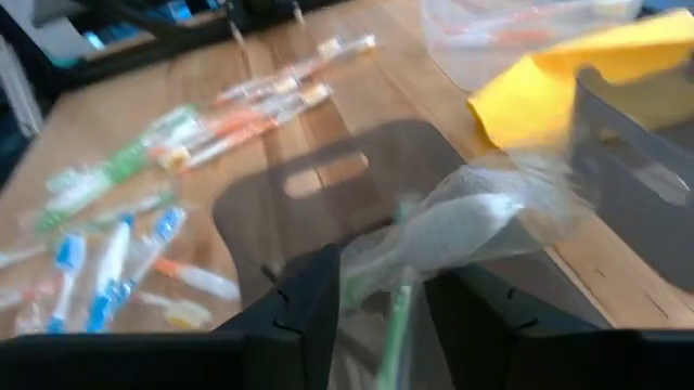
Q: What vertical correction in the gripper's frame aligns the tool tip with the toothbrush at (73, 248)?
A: Down: 74 millimeters.
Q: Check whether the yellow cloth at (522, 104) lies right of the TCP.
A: Yep.
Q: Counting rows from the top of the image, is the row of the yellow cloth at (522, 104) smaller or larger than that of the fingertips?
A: Smaller.
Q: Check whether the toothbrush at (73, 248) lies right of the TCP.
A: Nope.
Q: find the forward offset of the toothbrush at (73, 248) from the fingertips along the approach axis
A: 135 millimeters.
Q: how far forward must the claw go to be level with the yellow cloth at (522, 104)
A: 208 millimeters.
